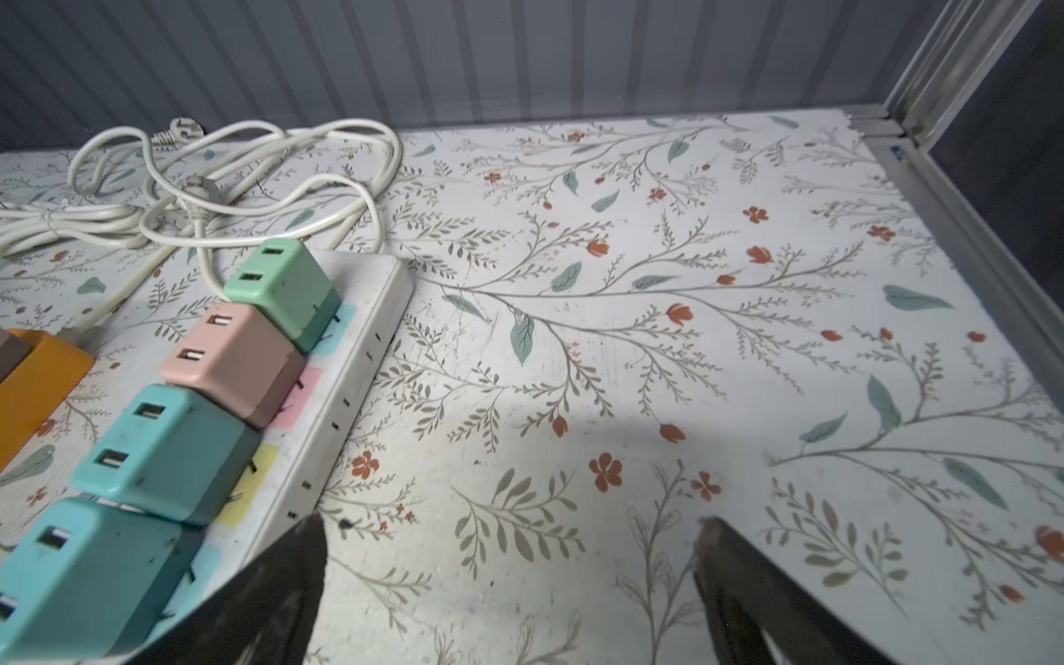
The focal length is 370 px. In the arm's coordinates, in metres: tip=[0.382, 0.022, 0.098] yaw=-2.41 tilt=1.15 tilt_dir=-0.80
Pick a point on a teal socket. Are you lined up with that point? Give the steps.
Teal socket: at (282, 282)
Spot straight below the gripper: (529, 583)
Error right in the picture ~ -0.114 m
Error up in the picture ~ 0.113 m
Picture right, in the arm's axes = (cos(yaw), sin(yaw)) = (cos(-2.41), sin(-2.41)) = (-0.744, -0.668)
Picture up, in the arm's axes = (-sin(yaw), cos(yaw)) = (0.668, -0.744)
Move = error right * picture right + error up * picture up = -0.114 * (-0.744, -0.668) + 0.113 * (0.668, -0.744) = (0.160, -0.008) m
Goal = tip + move = (0.382, 0.022) + (0.160, -0.008) = (0.542, 0.014) m
Length of the move = sqrt(0.160**2 + (-0.008)**2) = 0.160 m
Lined up (within 0.02 m)? 0.160 >= 0.02, so no
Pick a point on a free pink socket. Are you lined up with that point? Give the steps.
Free pink socket: at (234, 358)
Spot straight below the gripper: (529, 583)
Error right in the picture ~ -0.124 m
Error up in the picture ~ 0.074 m
Picture right, in the arm's axes = (cos(yaw), sin(yaw)) = (cos(-2.41), sin(-2.41)) = (-0.744, -0.668)
Picture up, in the arm's axes = (-sin(yaw), cos(yaw)) = (0.668, -0.744)
Move = error right * picture right + error up * picture up = -0.124 * (-0.744, -0.668) + 0.074 * (0.668, -0.744) = (0.142, 0.028) m
Goal = tip + move = (0.382, 0.022) + (0.142, 0.028) = (0.524, 0.050) m
Length of the move = sqrt(0.142**2 + 0.028**2) = 0.145 m
Lined up (within 0.02 m)? 0.145 >= 0.02, so no
